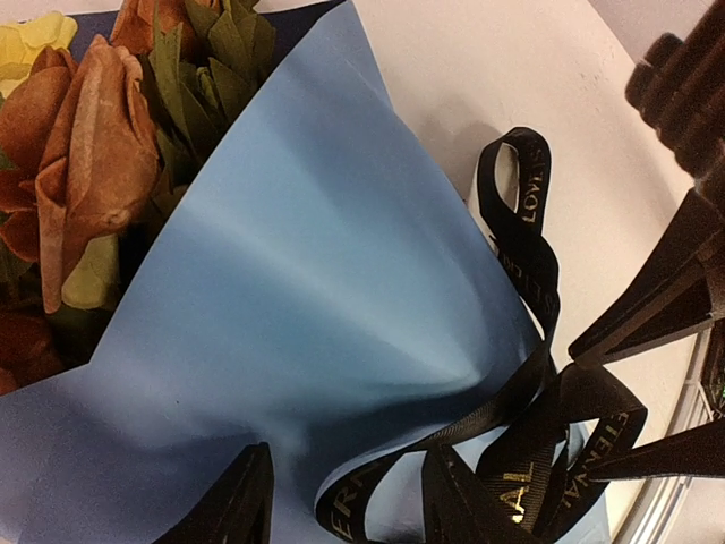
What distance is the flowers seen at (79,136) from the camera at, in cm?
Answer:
5.0 centimeters.
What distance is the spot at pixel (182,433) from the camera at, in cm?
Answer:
9.0 centimeters.
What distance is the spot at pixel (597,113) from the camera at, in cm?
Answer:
26.9 centimeters.
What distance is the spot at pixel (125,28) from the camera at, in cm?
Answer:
10.6 centimeters.
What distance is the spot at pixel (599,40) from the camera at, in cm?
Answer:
30.5 centimeters.
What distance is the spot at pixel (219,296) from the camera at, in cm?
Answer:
9.0 centimeters.
